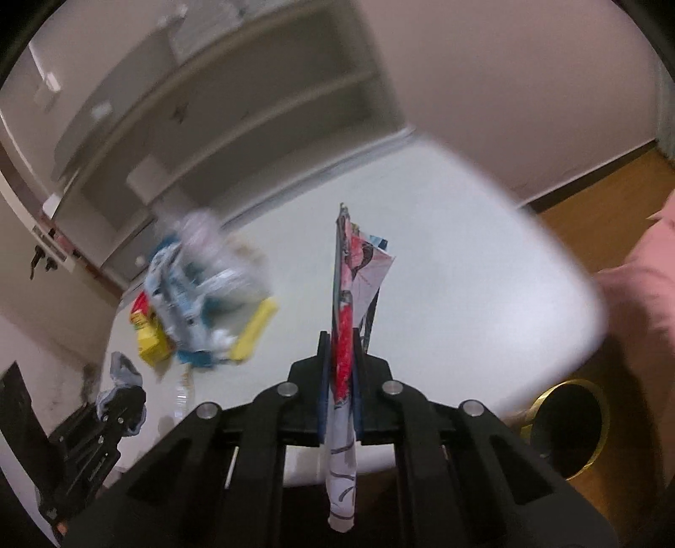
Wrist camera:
Tell me which of the point at (269,409) and the point at (326,272) sits nearer to the lens.
Answer:
the point at (269,409)
Find the depth of the point at (287,261).
Answer:
319mm
Give the depth of the point at (222,177) relative to the camera.
Answer:
531mm
Any idea how far the point at (269,409) is from the point at (287,261)?
Answer:
261mm
